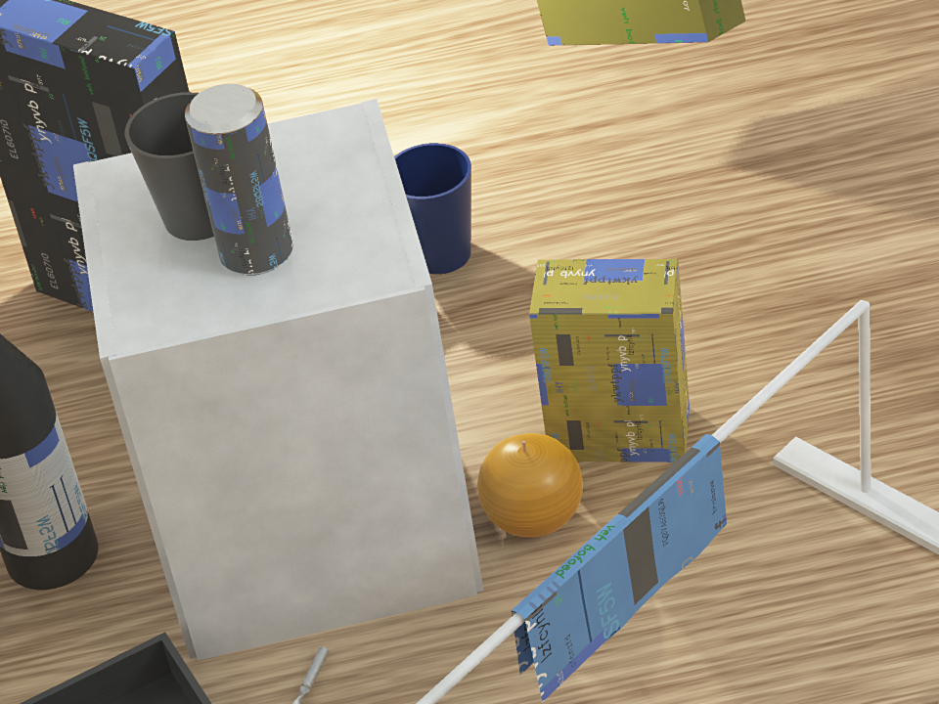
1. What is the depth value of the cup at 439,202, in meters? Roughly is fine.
2.1m.
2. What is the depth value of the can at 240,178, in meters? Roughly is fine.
1.7m.
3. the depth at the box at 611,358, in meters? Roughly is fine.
1.9m.
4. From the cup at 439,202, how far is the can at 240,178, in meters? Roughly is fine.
0.5m.
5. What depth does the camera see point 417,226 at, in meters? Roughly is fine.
2.2m.
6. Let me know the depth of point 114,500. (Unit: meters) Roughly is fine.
2.0m.
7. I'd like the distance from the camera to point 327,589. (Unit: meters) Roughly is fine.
1.9m.
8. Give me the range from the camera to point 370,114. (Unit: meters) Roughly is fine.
1.9m.
